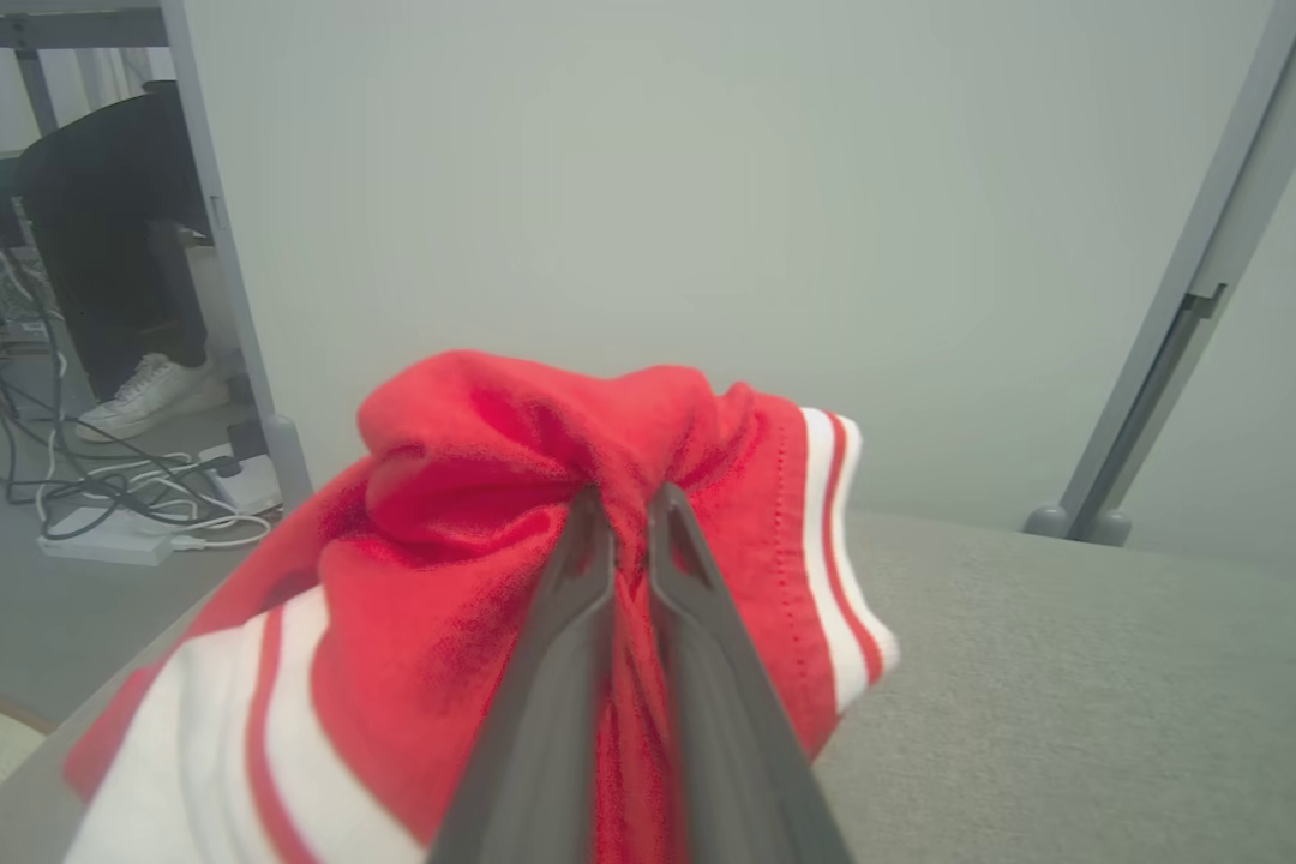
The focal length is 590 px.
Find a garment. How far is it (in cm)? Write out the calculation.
Location: (107, 178)
Edge pixels: (88, 115), (171, 357)
Apparent size = √((171 - 88)² + (357 - 115)²) = 256 px
Physical size ≈ 47.4 cm
Depth = focal length × physical size / apparent size = 590 × 47.4 / 256 = 109.2 cm
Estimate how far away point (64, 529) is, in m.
0.960
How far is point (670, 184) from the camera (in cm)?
57.2
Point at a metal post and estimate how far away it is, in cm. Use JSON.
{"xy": [1227, 232], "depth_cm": 52.3}
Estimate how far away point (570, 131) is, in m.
0.562
